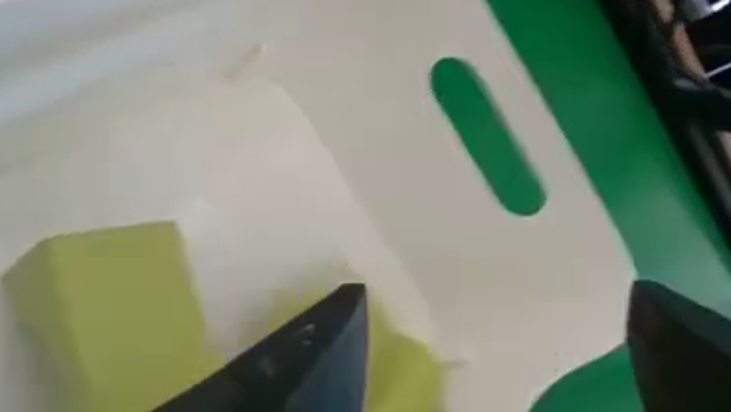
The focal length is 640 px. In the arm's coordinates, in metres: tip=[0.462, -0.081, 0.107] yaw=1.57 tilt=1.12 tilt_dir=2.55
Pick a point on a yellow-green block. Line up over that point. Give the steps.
Yellow-green block: pixel (100, 292)
Spot straight below the gripper: (189, 402)
Error right in the picture: about -0.039 m
Error up in the picture: about 0.012 m
Picture right, in the arm's axes = (cos(yaw), sin(yaw)) = (cos(1.57), sin(1.57)) = (0.001, 1.000)
Picture up, in the arm's axes = (-sin(yaw), cos(yaw)) = (-1.000, 0.001)
Move = error right * picture right + error up * picture up = -0.039 * (0.001, 1.000) + 0.012 * (-1.000, 0.001) = (-0.012, -0.039) m
Goal = tip + move = (0.462, -0.081) + (-0.012, -0.039) = (0.450, -0.120) m
Length of the move = sqrt((-0.012)^2 + (-0.039)^2) = 0.041 m
Already lined up (within 0.02 m)? 0.041 >= 0.02, so no
